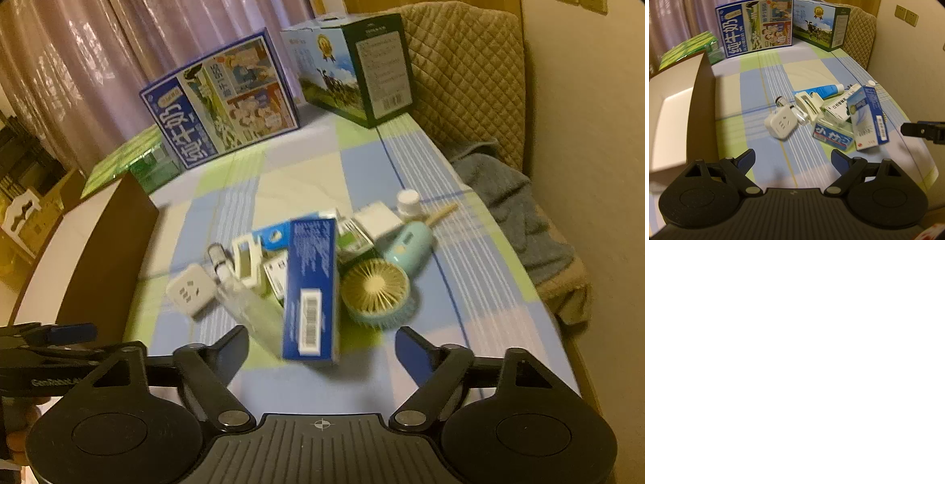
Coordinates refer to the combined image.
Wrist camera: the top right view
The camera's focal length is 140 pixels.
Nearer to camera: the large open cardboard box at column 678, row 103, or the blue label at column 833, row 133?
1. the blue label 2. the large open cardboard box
1
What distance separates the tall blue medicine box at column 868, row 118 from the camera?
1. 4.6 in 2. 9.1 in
2
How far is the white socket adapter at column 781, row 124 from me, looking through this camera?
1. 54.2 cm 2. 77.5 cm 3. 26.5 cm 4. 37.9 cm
3
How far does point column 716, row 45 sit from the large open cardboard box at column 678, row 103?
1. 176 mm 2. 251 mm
2
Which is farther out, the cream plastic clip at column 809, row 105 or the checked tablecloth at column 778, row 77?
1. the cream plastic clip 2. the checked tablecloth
2
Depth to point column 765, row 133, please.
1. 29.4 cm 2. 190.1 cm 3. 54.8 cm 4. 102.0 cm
1
